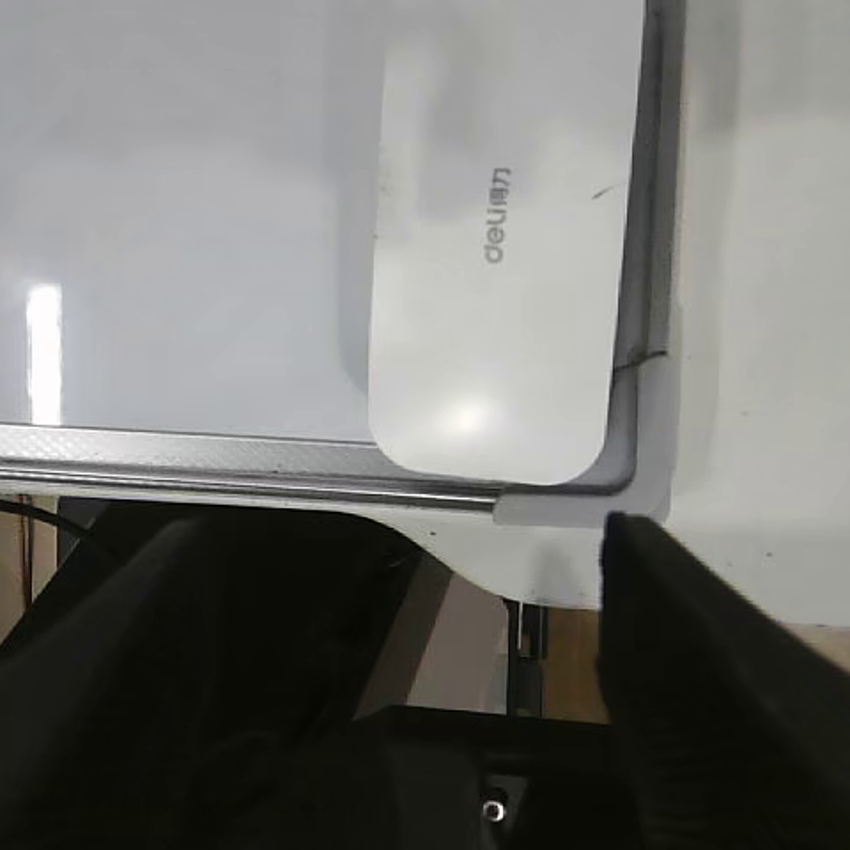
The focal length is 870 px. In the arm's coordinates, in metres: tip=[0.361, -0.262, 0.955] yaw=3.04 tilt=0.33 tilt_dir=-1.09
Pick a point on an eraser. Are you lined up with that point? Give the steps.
Eraser: at (496, 266)
Where the gripper would land: (469, 431)
Gap right in the picture ~ 0.006 m
Gap up in the picture ~ 0.042 m
Picture right, in the arm's axes = (cos(yaw), sin(yaw)) = (cos(3.04), sin(3.04)) = (-0.995, 0.101)
Picture up, in the arm's axes = (-sin(yaw), cos(yaw)) = (-0.101, -0.995)
Move = gap right * picture right + gap up * picture up = 0.006 * (-0.995, 0.101) + 0.042 * (-0.101, -0.995) = (-0.010, -0.041) m
Target = tip + move = (0.361, -0.262) + (-0.010, -0.041) = (0.351, -0.303) m
Distance to move = sqrt((-0.010)**2 + (-0.041)**2) = 0.042 m
Lined up (within 0.02 m)? 0.042 >= 0.02, so no
